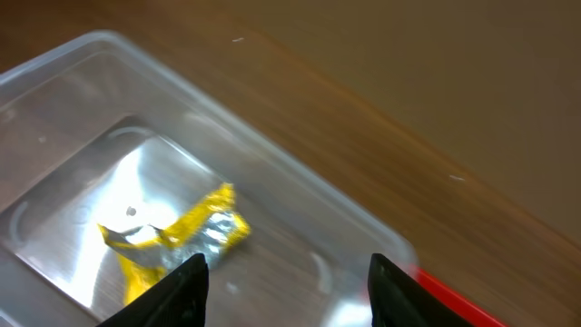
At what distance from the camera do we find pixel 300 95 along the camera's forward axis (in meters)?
0.389

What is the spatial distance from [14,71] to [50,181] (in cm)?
10.7

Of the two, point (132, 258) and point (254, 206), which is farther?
point (254, 206)

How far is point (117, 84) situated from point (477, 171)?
1.427ft

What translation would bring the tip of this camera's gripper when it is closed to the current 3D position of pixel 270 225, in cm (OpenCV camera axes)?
(-2.1, 2.9, 20.8)

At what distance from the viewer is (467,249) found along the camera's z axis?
353 mm

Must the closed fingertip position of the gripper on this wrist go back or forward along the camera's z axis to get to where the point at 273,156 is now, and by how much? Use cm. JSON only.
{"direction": "forward", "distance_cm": 13.7}

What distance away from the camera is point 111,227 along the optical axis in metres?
0.265

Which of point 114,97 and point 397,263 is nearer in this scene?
point 397,263

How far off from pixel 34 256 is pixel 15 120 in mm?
138

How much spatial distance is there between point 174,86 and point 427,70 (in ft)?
0.932

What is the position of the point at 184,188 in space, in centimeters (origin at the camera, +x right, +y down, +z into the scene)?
(-10.8, 2.4, 29.8)

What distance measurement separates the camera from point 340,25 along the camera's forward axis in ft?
1.235

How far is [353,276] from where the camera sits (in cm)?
29.5

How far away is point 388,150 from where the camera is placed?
38.7 cm

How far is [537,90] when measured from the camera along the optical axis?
11.73 inches

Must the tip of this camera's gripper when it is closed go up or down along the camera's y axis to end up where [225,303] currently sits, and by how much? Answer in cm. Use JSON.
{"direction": "down", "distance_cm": 9.1}

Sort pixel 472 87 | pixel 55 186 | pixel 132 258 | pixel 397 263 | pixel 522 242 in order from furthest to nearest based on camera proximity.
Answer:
1. pixel 522 242
2. pixel 472 87
3. pixel 55 186
4. pixel 132 258
5. pixel 397 263

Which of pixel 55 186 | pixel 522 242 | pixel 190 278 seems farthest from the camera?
pixel 522 242

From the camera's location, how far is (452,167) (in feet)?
1.301

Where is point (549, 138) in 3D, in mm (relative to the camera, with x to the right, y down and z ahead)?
(284, -28, 320)

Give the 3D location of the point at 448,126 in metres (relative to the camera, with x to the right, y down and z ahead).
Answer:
(0.200, -0.048, 0.372)

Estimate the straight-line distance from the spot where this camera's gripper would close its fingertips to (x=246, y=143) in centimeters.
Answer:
15.5

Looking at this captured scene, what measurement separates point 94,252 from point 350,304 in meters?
0.232

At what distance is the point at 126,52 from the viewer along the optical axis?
0.772 ft

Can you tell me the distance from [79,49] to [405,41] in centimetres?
32.8

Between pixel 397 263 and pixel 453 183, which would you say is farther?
pixel 453 183
